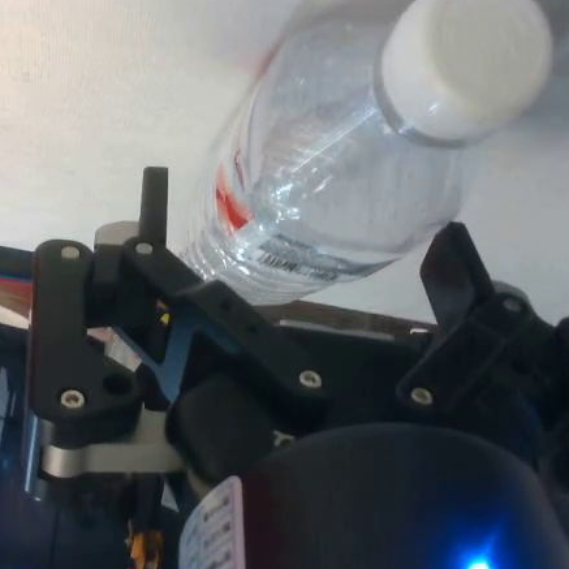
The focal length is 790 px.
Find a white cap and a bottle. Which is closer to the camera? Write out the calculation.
White cap: pixel (465, 61), depth: about 15.7 cm
Bottle: pixel (335, 176), depth: about 20.4 cm
Comparison: 15.7 < 20.4
Closer to the camera: white cap
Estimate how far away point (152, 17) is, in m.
0.235
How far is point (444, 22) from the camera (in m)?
0.156
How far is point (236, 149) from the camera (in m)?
0.236
